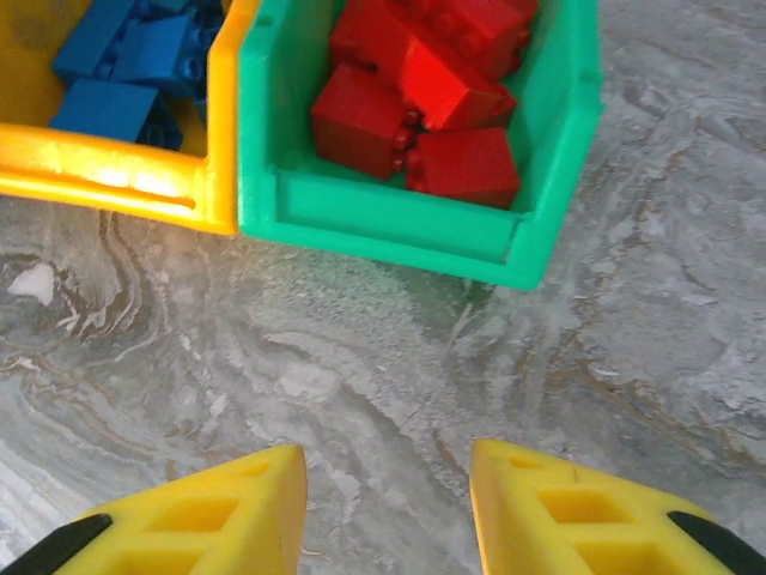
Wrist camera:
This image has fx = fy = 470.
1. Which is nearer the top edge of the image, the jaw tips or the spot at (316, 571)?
The jaw tips are closer to the top edge than the spot at (316, 571).
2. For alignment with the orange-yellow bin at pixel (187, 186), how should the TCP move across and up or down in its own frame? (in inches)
To center the orange-yellow bin at pixel (187, 186) on the tool axis, the gripper moves 3.0in to the left and 1.2in up.
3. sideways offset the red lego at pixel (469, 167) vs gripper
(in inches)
To be in line with the red lego at pixel (469, 167), the fingertips should slide 1.4in to the right.
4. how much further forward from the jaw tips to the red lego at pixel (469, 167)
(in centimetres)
The forward distance from the fingertips along the gripper's pointing direction to the red lego at pixel (469, 167) is 12.8cm.
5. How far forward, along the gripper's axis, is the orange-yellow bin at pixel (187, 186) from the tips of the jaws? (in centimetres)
The axial distance from the jaws to the orange-yellow bin at pixel (187, 186) is 11.2cm.
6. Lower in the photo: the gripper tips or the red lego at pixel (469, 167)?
In the photo, the gripper tips appear lower than the red lego at pixel (469, 167).
